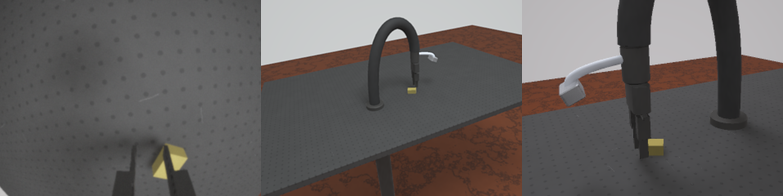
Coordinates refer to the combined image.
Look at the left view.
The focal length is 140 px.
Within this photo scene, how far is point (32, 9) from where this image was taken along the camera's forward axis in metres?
0.123

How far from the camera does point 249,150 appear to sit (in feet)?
0.540

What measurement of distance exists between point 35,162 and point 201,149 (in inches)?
11.74

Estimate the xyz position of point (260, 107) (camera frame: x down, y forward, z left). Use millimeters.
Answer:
(6, 141, -202)

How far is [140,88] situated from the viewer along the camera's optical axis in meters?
0.148

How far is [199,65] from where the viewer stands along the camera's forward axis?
5.33 inches

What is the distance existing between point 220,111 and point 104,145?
163mm

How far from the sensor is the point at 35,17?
0.126 m

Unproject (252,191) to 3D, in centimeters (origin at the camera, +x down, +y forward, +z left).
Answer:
(26.6, 20.9, -36.3)

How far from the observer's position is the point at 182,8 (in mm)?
118

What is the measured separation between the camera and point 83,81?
149mm

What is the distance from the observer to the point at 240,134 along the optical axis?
0.514ft

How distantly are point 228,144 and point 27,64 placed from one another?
0.315 meters

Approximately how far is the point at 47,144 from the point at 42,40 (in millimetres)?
154

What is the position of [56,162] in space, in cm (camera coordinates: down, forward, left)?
(10.6, 19.2, 13.2)

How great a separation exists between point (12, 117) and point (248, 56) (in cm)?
37.2

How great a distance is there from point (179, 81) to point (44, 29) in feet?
0.578

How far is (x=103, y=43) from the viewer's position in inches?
5.35
